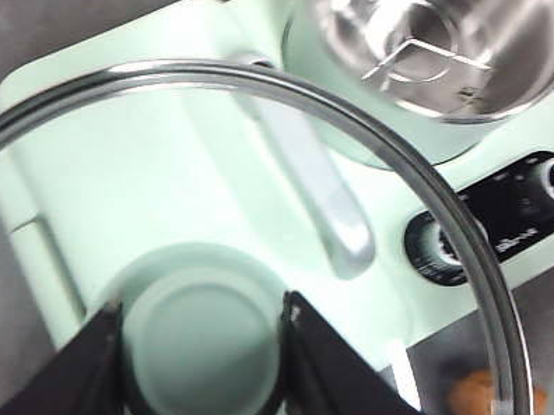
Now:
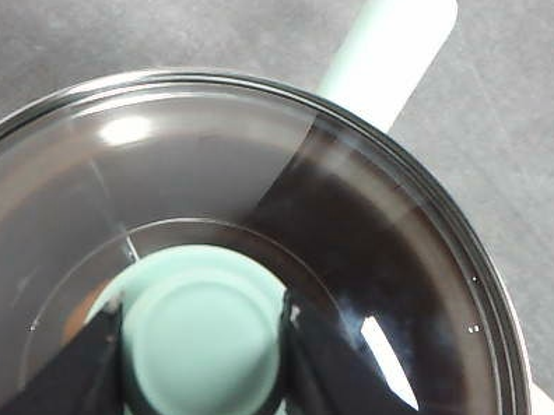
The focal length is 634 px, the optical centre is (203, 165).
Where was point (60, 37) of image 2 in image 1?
out of view
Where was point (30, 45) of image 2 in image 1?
out of view
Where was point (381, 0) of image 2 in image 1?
out of view
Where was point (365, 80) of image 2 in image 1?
out of view
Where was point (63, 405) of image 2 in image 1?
on the gripper
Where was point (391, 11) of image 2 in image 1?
out of view
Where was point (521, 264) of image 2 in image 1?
out of view
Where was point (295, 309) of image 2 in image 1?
on the gripper
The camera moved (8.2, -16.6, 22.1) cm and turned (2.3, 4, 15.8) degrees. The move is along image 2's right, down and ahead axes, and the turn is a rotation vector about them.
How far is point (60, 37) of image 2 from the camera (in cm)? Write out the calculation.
Match in image 1: out of view, so can't triangulate
Estimated depth ≈ 35.2 cm
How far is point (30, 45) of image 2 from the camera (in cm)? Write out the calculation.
Match in image 1: out of view, so can't triangulate
Estimated depth ≈ 34.9 cm
